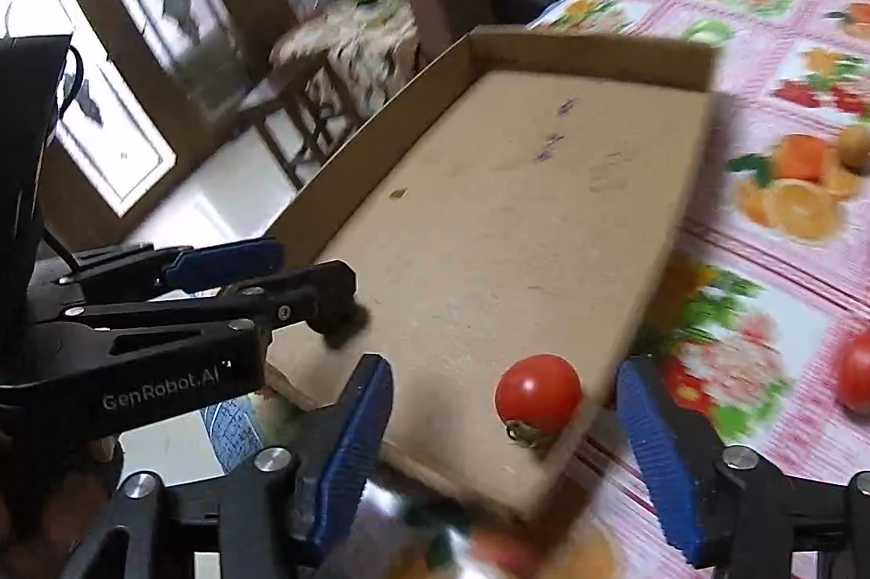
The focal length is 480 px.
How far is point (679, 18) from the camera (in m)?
0.383
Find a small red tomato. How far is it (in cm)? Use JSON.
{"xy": [539, 392], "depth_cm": 16.3}
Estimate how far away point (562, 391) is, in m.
0.162
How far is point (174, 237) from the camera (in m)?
2.148
